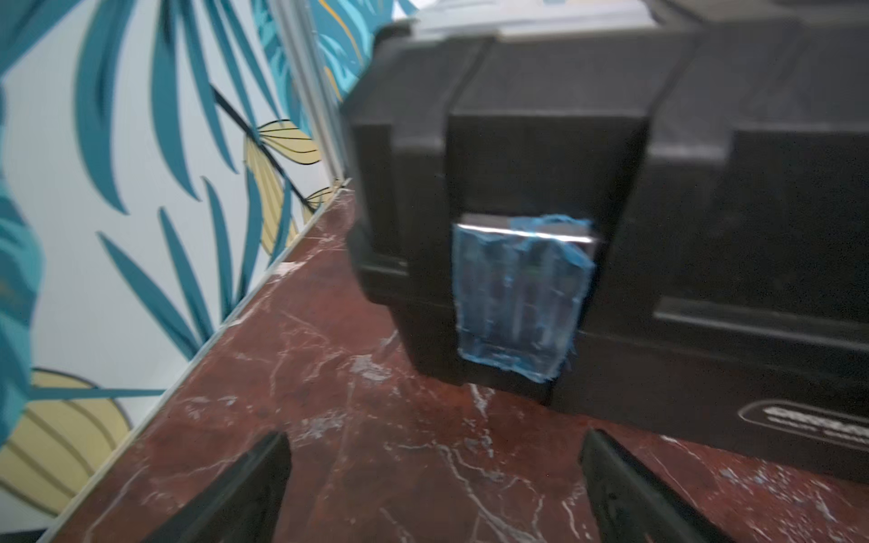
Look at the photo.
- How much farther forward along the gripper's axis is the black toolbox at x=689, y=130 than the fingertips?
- Approx. 1.7 cm
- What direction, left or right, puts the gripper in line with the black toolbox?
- Right
